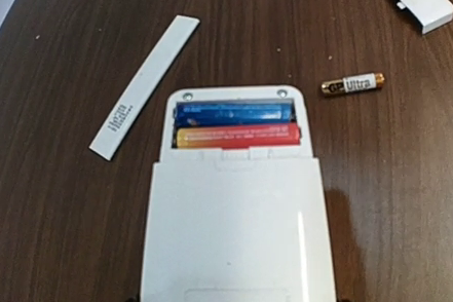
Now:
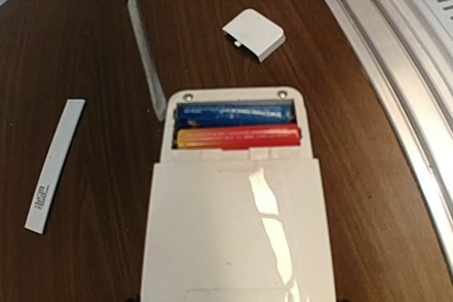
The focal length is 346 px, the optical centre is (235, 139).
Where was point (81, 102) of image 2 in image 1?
[194, 21]
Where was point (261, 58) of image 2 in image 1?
[425, 29]
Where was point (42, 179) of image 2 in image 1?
[125, 97]
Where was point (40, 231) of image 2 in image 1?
[108, 157]
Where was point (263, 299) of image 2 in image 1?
moved
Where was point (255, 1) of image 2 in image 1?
out of view
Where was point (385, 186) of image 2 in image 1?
out of view
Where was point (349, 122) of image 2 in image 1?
out of view
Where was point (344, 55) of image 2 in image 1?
out of view
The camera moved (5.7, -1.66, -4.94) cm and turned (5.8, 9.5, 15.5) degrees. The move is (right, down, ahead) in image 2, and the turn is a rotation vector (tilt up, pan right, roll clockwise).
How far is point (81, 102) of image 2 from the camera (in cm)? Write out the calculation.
Match in image 1: (194, 21)
Lens distortion: too large to triangulate
Depth by eye ≈ 35.3 cm
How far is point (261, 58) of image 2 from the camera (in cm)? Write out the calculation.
Match in image 1: (425, 29)
Lens distortion: too large to triangulate
Depth by eye ≈ 30.2 cm
